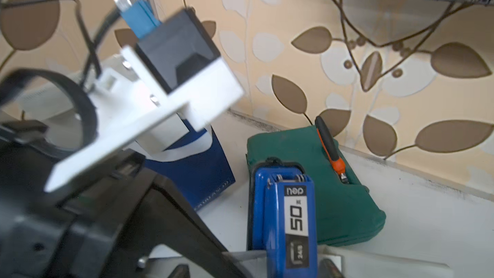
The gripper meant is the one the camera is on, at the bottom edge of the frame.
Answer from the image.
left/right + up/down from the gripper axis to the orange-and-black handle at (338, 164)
Right 16.1 centimetres / down 13.1 centimetres
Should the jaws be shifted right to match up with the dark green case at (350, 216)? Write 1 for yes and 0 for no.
1
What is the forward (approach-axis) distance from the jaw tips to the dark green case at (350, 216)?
Approx. 21.6 centimetres
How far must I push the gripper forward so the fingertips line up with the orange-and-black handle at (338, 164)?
Approx. 30.3 centimetres
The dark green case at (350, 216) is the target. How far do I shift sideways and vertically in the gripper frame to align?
Right 15.6 centimetres / down 16.6 centimetres
